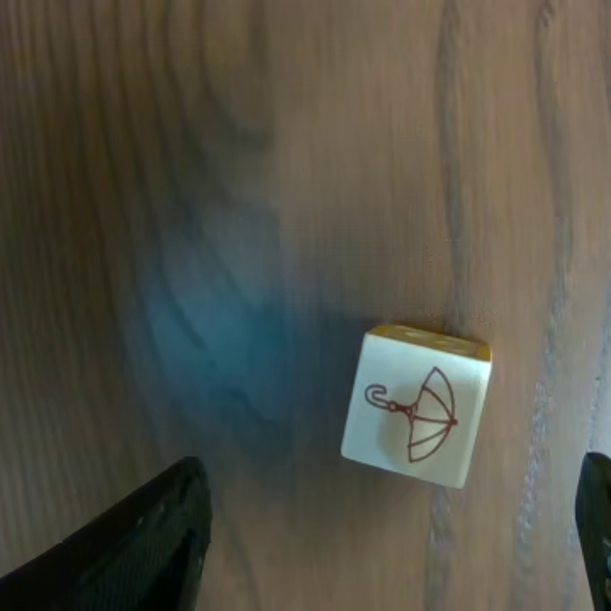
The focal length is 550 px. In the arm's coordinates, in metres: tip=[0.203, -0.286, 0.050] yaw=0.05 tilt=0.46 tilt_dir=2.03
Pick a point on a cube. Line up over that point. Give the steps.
Cube: pixel (425, 370)
Where the gripper would land: (409, 455)
Offset right in the picture ≈ 0.003 m
Offset up in the picture ≈ 0.020 m
Picture right, in the arm's axes = (cos(yaw), sin(yaw)) = (cos(0.05), sin(0.05)) = (0.999, 0.050)
Picture up, in the arm's axes = (-sin(yaw), cos(yaw)) = (-0.050, 0.999)
Move = offset right * picture right + offset up * picture up = 0.003 * (0.999, 0.050) + 0.020 * (-0.050, 0.999) = (0.002, 0.020) m
New position = tip + move = (0.203, -0.286) + (0.002, 0.020) = (0.205, -0.266) m
Distance to move = sqrt(0.002^2 + 0.020^2) = 0.02010 m
Lined up to begin with (within 0.02 m)? 0.02010 >= 0.02, so no
